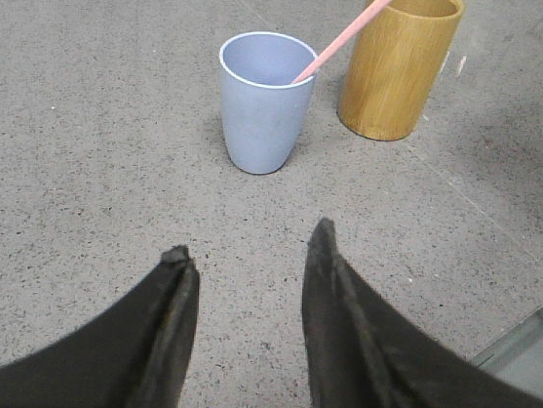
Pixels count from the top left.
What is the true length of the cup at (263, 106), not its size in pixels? 11.8 cm
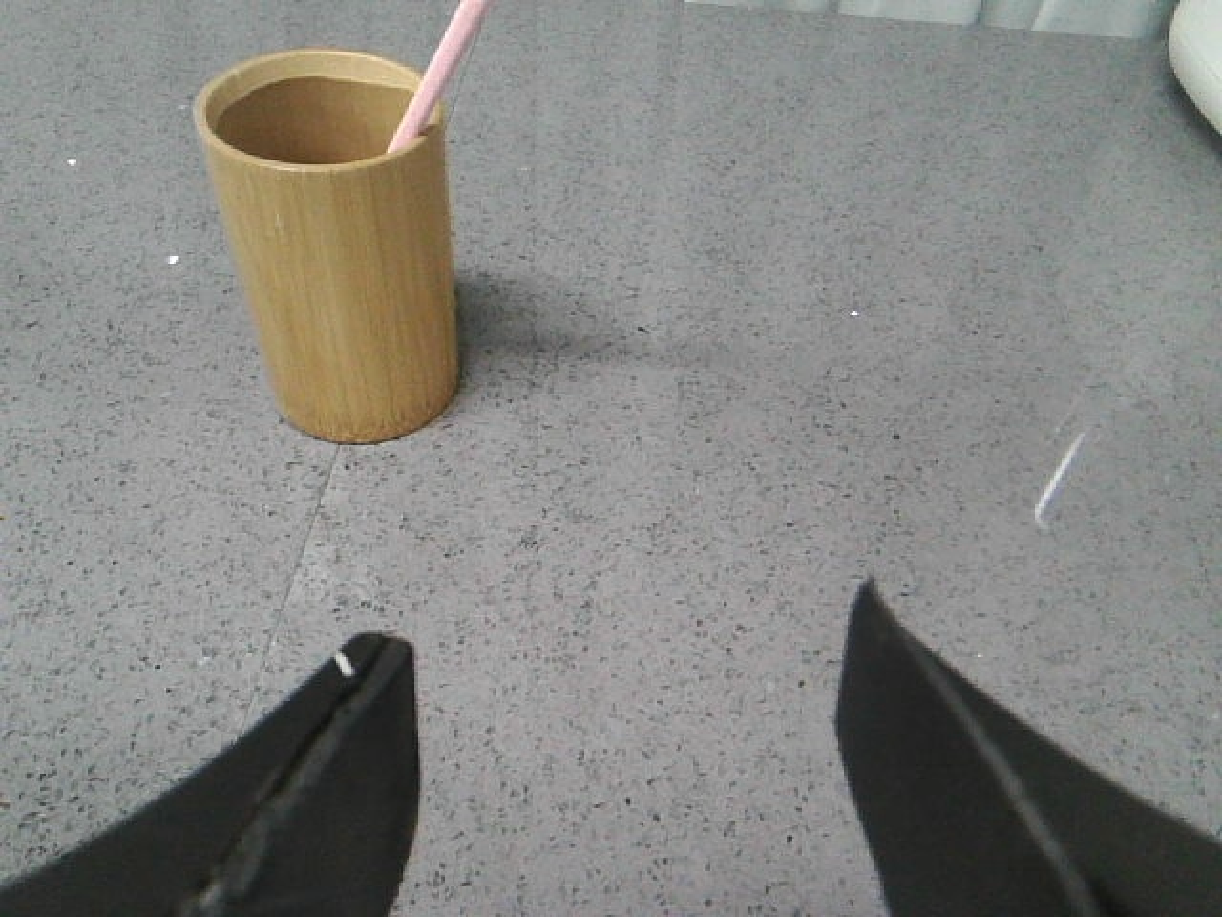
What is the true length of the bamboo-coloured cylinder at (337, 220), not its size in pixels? 14.9 cm
